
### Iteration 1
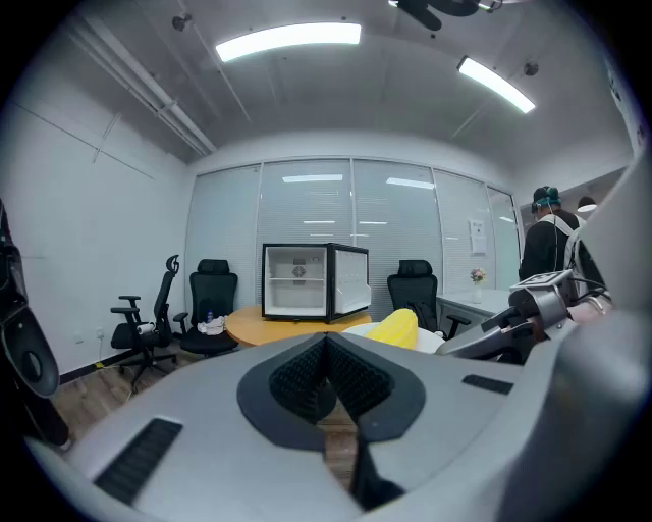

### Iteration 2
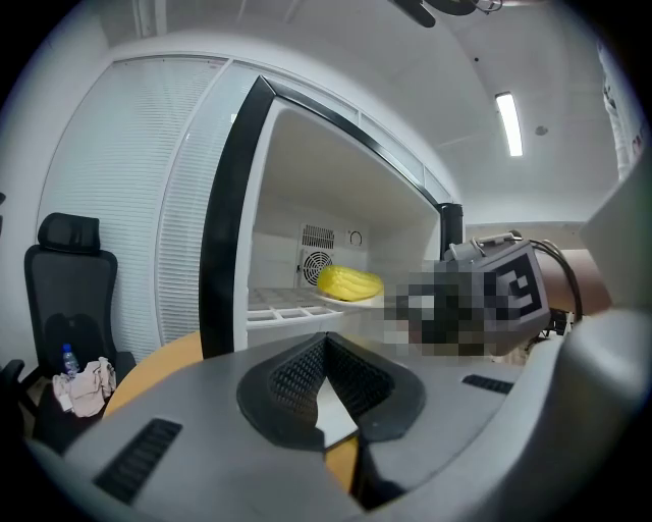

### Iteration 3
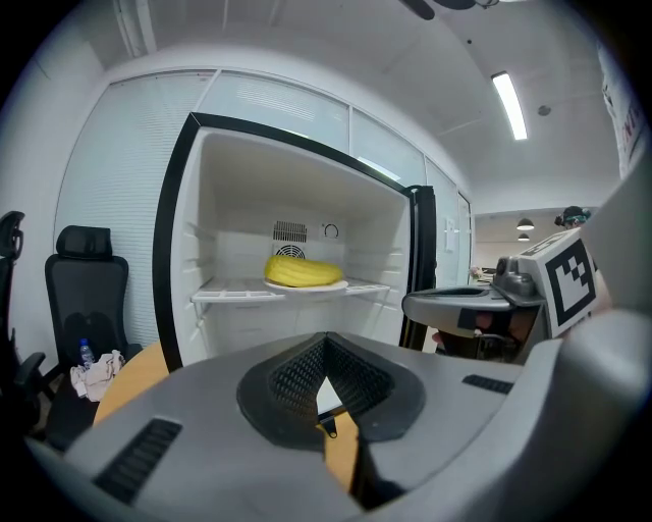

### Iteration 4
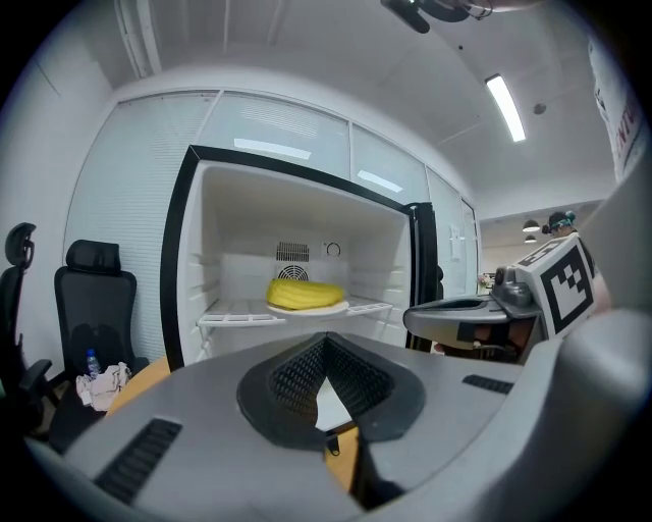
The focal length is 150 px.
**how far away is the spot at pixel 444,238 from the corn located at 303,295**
6.7 ft

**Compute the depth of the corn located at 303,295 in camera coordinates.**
0.8 ft

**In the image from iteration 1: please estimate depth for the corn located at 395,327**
0.5 ft

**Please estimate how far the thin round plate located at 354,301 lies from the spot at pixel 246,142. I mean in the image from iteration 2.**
0.7 ft

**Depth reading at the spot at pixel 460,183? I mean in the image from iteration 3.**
6.6 ft

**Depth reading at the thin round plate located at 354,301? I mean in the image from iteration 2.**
0.7 ft

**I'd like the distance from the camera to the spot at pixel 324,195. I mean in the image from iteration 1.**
5.2 ft

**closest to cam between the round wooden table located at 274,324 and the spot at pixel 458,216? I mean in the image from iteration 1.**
The round wooden table located at 274,324

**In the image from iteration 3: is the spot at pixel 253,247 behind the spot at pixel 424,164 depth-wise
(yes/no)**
No

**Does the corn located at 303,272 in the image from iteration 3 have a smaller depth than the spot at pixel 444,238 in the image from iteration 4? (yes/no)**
Yes

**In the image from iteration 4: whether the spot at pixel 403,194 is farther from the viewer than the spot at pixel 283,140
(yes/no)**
Yes

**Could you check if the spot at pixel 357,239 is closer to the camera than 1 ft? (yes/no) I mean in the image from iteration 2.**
No

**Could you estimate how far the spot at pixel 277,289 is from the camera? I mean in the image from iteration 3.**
0.7 ft

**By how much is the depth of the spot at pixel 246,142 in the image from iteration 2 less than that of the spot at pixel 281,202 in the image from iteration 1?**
4.9 ft

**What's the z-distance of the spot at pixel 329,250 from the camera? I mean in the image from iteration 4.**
1.4 ft

